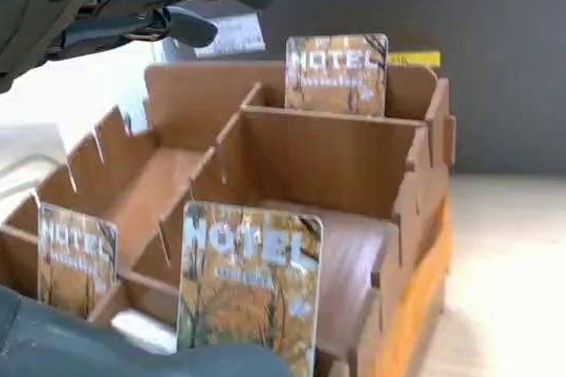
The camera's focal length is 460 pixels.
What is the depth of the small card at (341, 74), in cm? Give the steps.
Actual size ≈ 4.7 cm
Edge pixels: (287, 73), (385, 75)
Apparent size = √((385 - 287)² + (75 - 73)²) = 98 px
Distance from the camera = focal length · actual size / apparent size = 460 · 4.7 / 98 = 22.1 cm
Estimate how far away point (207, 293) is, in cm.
14.4
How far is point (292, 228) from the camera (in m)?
0.130
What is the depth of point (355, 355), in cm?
12.5
